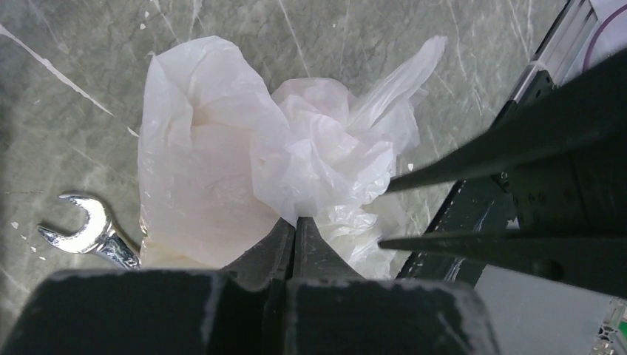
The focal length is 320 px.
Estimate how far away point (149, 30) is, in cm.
25.5
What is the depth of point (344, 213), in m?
0.152
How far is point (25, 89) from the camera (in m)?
0.222
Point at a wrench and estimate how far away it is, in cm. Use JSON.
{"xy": [98, 239], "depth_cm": 24.3}
